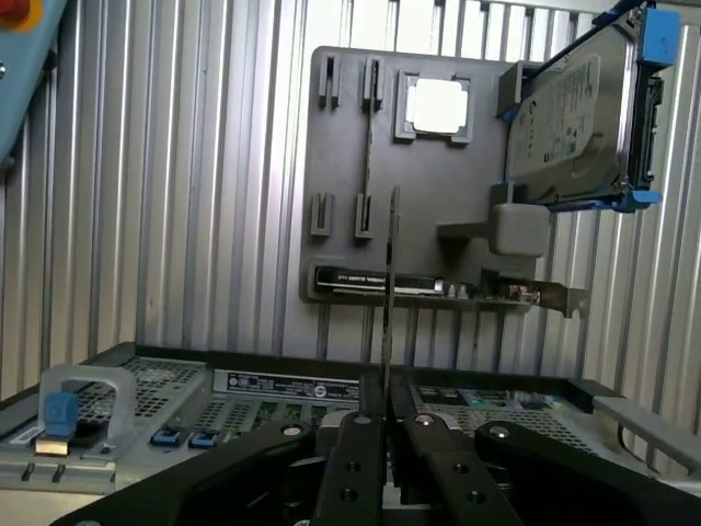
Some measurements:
**Question:** What's the depth to the point at (533, 330)?
**Answer:** 39.4 centimetres

**Question:** Need depth of the point at (262, 129) from the camera.
**Answer:** 36.9 centimetres

**Question:** What distance is the point at (280, 320) from the camera at?
**Answer:** 38.1 centimetres

**Question:** Give an estimate of the distance between the point at (262, 129) and the point at (31, 296).
**Answer:** 24.6 centimetres

**Question:** Let me check the distance from the point at (447, 333) to the point at (411, 365).
**Answer:** 4.3 centimetres

**Question:** Now find how far the point at (280, 320) is from the point at (533, 330).
**Answer:** 23.0 centimetres

**Question:** how far away is the point at (31, 296) from the camera in this shot
**Answer:** 36.9 centimetres

